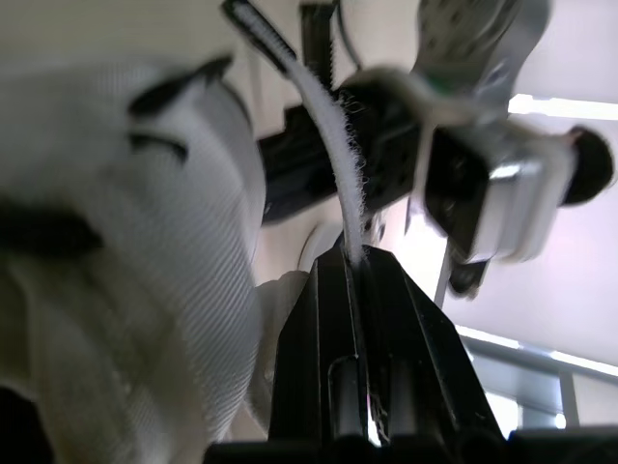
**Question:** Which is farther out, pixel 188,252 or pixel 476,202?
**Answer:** pixel 476,202

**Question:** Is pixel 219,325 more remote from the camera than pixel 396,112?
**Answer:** no

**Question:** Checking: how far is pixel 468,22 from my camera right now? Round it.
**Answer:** around 0.16 metres

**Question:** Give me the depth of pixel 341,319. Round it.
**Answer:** around 0.07 metres

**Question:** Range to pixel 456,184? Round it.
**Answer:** around 0.13 metres

